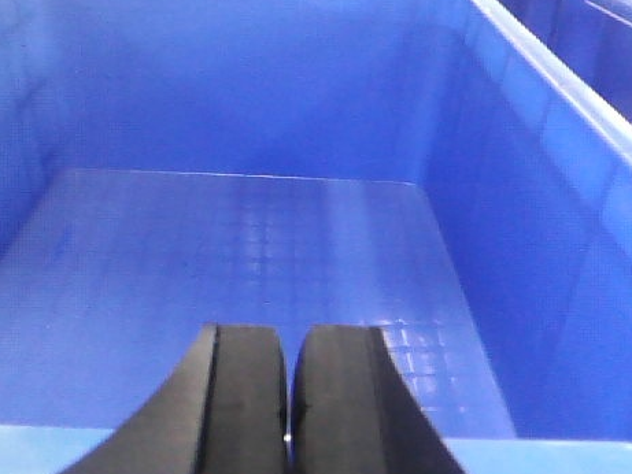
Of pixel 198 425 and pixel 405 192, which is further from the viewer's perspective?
pixel 405 192

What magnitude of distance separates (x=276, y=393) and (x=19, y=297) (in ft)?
1.127

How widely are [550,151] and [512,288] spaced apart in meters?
0.077

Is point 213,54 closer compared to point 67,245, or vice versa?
point 67,245

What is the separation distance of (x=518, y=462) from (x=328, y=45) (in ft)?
1.313

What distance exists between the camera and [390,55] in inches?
19.55

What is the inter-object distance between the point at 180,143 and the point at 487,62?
241mm

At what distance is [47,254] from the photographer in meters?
0.435

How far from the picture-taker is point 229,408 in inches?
3.64

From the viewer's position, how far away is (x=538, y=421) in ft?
1.040

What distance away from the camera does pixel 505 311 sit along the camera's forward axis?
367 millimetres

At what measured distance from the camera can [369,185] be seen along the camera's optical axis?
1.799ft

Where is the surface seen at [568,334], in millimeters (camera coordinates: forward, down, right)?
(292, 41, 104)

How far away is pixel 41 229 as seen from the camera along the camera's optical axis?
461 millimetres

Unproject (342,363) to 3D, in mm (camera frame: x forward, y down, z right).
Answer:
(102, 19, 4)

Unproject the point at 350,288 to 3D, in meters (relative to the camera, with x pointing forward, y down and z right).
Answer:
(0.430, 0.032, 0.021)

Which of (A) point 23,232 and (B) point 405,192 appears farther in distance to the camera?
(B) point 405,192

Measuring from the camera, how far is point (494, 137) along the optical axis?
0.389 m

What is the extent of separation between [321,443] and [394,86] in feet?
1.473

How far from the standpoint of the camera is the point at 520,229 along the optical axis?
34.8 centimetres

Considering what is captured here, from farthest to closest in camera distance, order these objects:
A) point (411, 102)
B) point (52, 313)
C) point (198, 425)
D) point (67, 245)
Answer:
1. point (411, 102)
2. point (67, 245)
3. point (52, 313)
4. point (198, 425)

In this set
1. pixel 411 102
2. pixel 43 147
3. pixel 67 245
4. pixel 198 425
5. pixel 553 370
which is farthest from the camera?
pixel 411 102

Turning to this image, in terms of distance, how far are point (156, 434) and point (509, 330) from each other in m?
0.302
